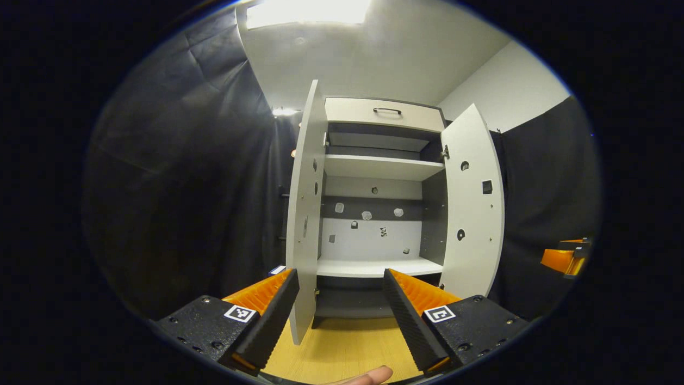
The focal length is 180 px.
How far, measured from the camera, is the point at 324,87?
74.99 inches

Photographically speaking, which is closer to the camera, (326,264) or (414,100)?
(326,264)

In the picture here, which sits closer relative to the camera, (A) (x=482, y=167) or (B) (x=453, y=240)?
(A) (x=482, y=167)

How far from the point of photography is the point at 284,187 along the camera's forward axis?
1.022m

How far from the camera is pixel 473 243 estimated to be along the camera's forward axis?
14.38 inches

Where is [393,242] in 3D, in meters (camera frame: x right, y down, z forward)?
(0.262, 0.286, 0.817)

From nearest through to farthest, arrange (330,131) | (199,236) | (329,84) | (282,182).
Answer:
1. (199,236)
2. (330,131)
3. (282,182)
4. (329,84)

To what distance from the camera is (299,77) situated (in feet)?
5.475

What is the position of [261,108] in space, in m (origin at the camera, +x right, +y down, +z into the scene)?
(-0.478, -0.566, 0.841)

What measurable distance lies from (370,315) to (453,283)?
0.336 meters

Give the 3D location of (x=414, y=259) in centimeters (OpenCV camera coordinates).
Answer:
(34.9, 36.7, 73.4)

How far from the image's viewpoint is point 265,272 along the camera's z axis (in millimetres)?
927

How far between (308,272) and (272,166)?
34.07 inches

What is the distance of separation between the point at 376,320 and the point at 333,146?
37.08 inches

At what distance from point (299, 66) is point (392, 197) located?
1.958m

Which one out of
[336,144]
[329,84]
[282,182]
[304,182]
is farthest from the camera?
[329,84]

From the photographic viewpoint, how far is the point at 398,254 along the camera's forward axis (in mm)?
805

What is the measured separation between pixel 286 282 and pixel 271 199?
966 millimetres

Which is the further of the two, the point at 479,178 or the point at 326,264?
the point at 326,264

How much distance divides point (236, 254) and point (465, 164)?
104.9cm

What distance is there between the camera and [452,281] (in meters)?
0.417

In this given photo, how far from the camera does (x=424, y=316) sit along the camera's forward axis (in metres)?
0.062

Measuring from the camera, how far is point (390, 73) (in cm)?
156.1
